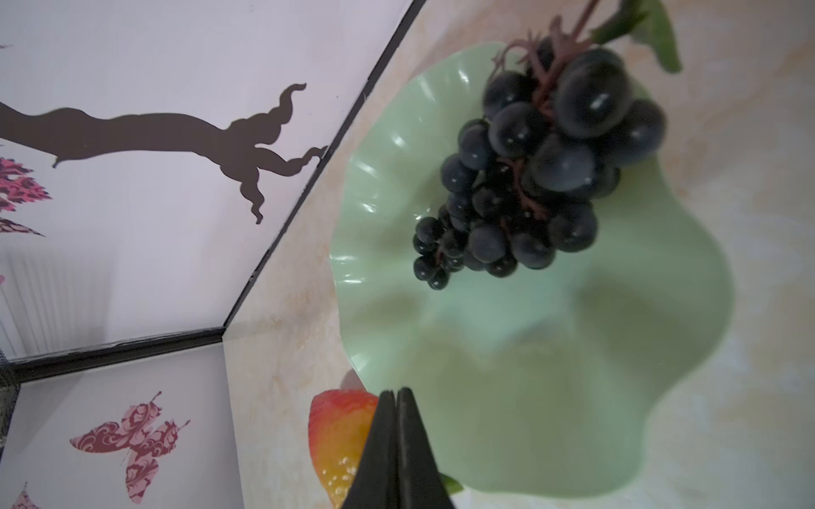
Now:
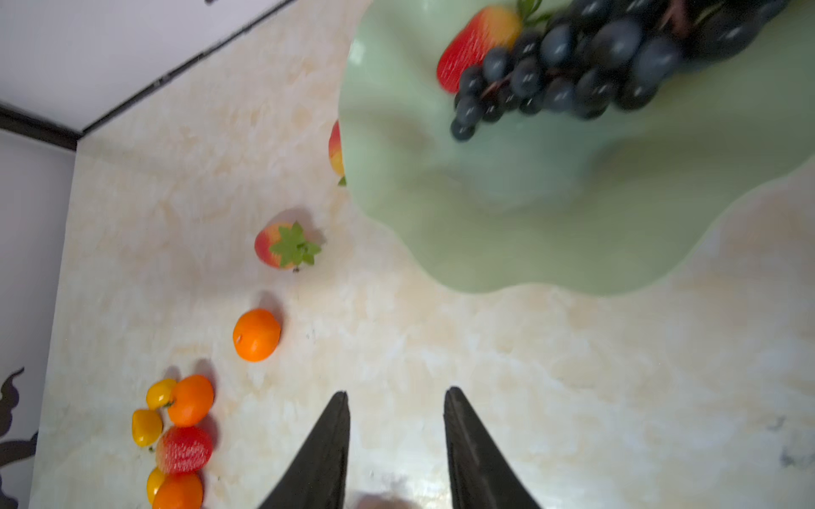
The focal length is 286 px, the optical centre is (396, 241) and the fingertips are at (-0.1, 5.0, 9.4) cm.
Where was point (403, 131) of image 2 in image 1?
[391, 303]
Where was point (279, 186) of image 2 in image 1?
[337, 352]
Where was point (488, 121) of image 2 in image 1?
[454, 271]
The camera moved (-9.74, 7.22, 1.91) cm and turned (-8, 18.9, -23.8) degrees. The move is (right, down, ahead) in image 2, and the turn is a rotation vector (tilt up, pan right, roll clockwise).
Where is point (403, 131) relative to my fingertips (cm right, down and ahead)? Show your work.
In image 1: (391, 303)
Lens distortion: small
Corrected for the turn = (391, 303) rotated by (8, -18.9, 23.8) degrees = (278, 238)
Disparity in x = 278 − 403 = -125 px
Pixels from centre = 278 − 396 = -118 px
Depth = (focal length × move right − pixels from centre × move ahead) ÷ disparity = (286 × (-9.74) − (-118) × 1.91) ÷ (-125) = (-2785.64 − (-225.38)) ÷ (-125) = -2560.26 ÷ (-125) = 20.5 cm
Right of the camera ≈ 0.5 cm
Down from the camera ≈ -7.4 cm
Offset = (right, down, depth) − fingertips = (0.5, -7.4, 20.5) − (-0.1, 5.0, 9.4) = (0.6, -12.4, 11.1) cm
Is that point where the fingertips would close? no
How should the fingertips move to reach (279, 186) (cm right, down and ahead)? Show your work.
In image 1: (337, 352)
Lens distortion: small
Corrected for the turn = (337, 352) rotated by (8, -18.9, 23.8) degrees = (196, 265)
Disparity in x = 196 − 279 = -83 px
Pixels from centre = 196 − 396 = -200 px
Depth = (focal length × move right − pixels from centre × move ahead) ÷ disparity = (286 × (-9.74) − (-200) × 1.91) ÷ (-83) = (-2785.64 − (-382)) ÷ (-83) = -2403.64 ÷ (-83) = 29.0 cm
Right of the camera ≈ -11.8 cm
Down from the camera ≈ -5.2 cm
Offset = (right, down, depth) − fingertips = (-11.8, -5.2, 29.0) − (-0.1, 5.0, 9.4) = (-11.7, -10.2, 19.6) cm
Is that point where the fingertips would close? no
